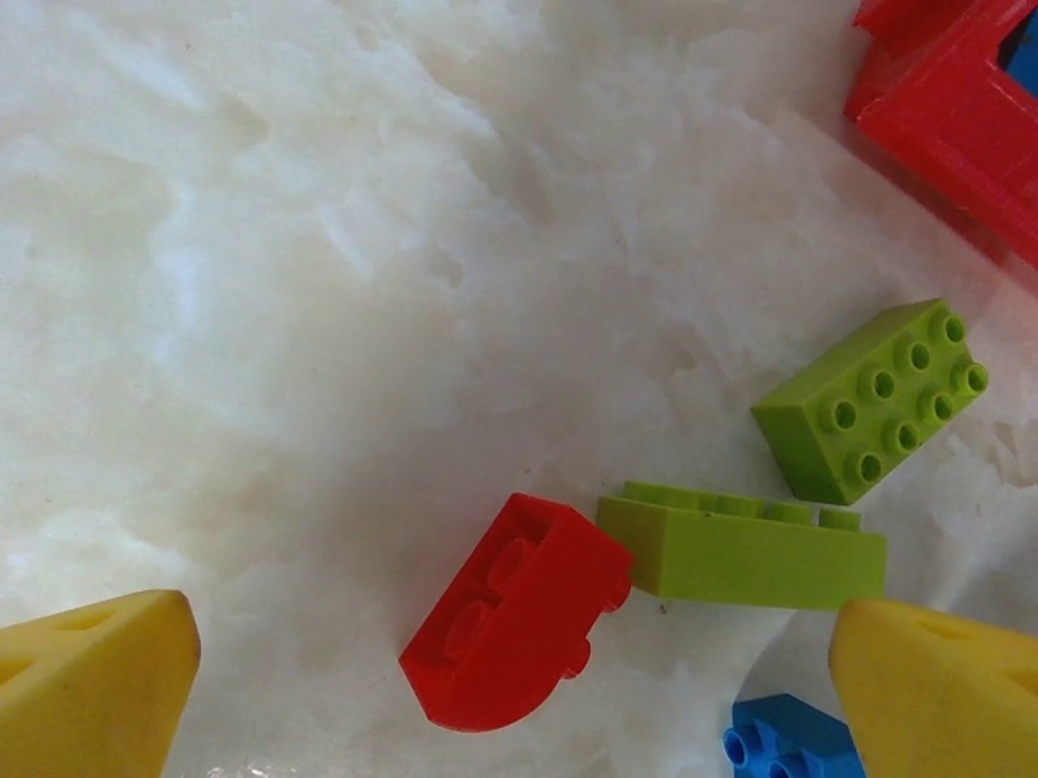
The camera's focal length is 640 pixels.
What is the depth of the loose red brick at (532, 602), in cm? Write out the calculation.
Actual size: about 4.7 cm
Endpoints: (446, 728), (589, 521)
Apparent size = sqrt((589 - 446)^2 + (728 - 521)^2) = 252 px
Depth = focal length * actual size / apparent size = 640 * 4.7 / 252 = 11.9 cm
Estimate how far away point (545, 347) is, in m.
0.162
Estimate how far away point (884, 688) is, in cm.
8.2
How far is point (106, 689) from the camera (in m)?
0.075
